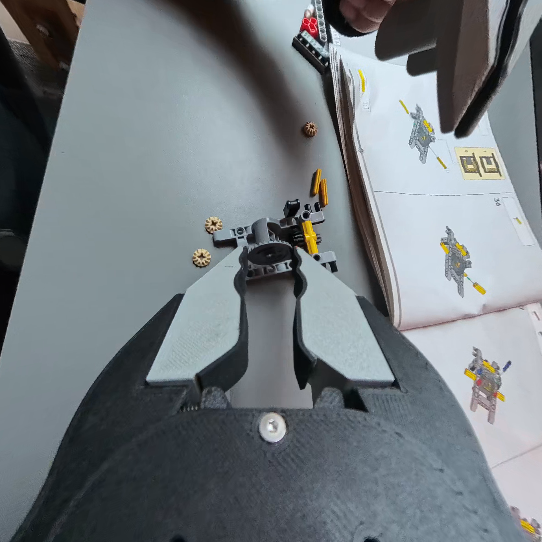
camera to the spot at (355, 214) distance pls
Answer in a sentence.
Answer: The range from the camera to the spot at (355, 214) is 204 millimetres.
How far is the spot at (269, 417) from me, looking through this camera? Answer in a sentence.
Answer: The z-distance from the camera to the spot at (269, 417) is 52 millimetres.
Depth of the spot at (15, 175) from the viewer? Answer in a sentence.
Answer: From the look of it, the spot at (15, 175) is 176 millimetres from the camera.
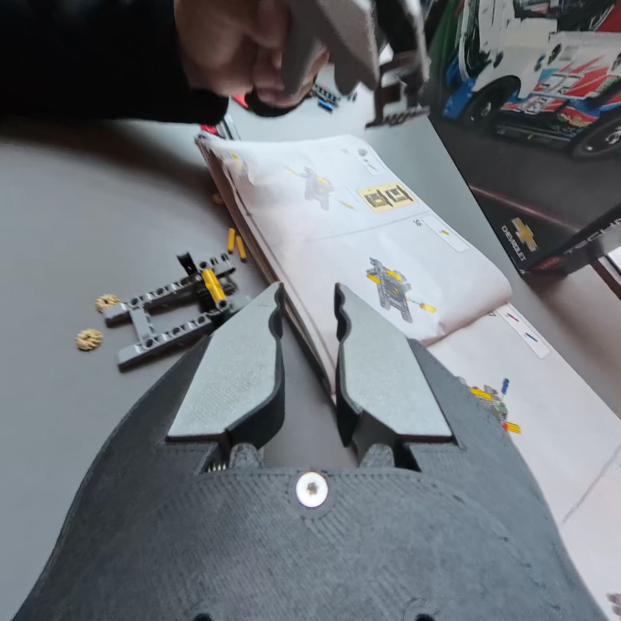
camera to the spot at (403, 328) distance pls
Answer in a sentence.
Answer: The range from the camera to the spot at (403, 328) is 192 millimetres.
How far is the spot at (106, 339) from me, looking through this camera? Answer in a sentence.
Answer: The z-distance from the camera to the spot at (106, 339) is 163 millimetres.
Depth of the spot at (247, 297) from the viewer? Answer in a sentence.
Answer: From the look of it, the spot at (247, 297) is 177 millimetres from the camera.
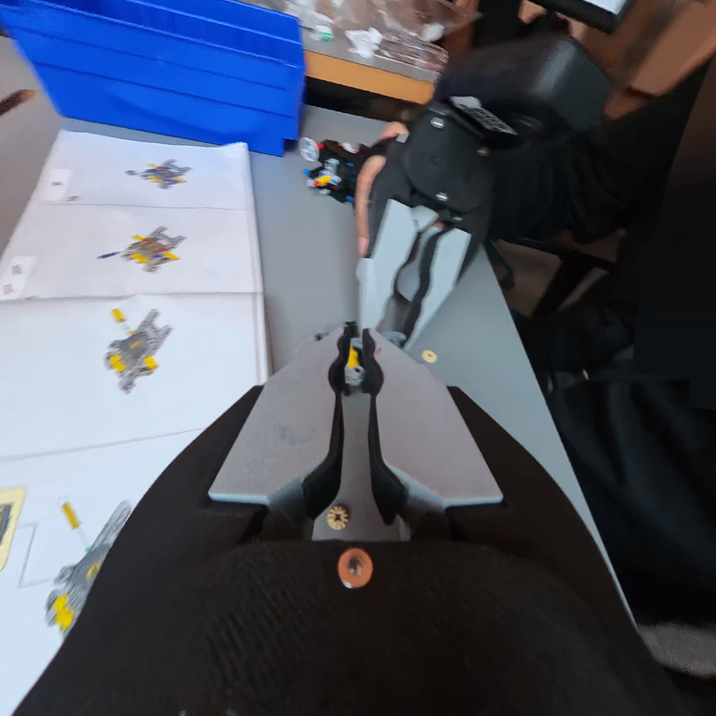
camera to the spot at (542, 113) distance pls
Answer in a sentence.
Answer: The range from the camera to the spot at (542, 113) is 135 millimetres.
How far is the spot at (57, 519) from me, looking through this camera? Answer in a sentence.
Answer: The z-distance from the camera to the spot at (57, 519) is 159 millimetres.
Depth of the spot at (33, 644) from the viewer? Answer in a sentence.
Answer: From the look of it, the spot at (33, 644) is 134 millimetres from the camera.
